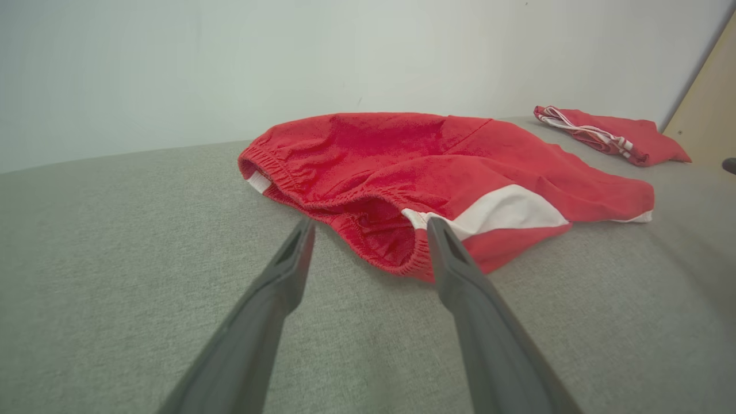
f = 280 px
Find the distance between the garment near (437,167) and the camera. Measure in centimeters. 22.0
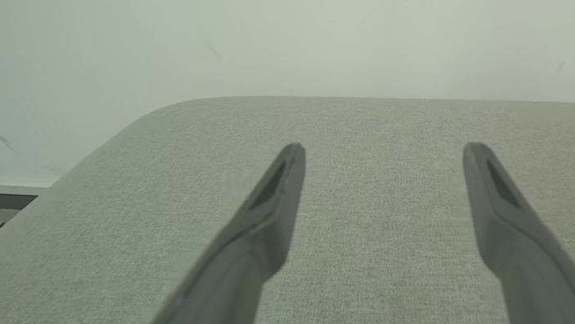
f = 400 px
Find the distance between the spot at pixel (150,159) and the camera. Measure in centimeters. 41.6
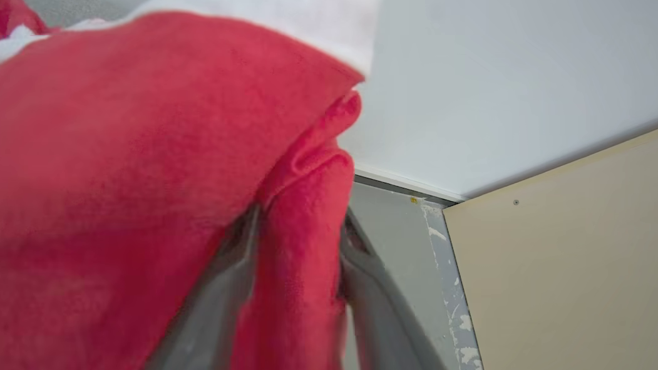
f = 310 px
Find the distance between the spot at pixel (452,16) and the camera. Measure in centimeters. 37.9
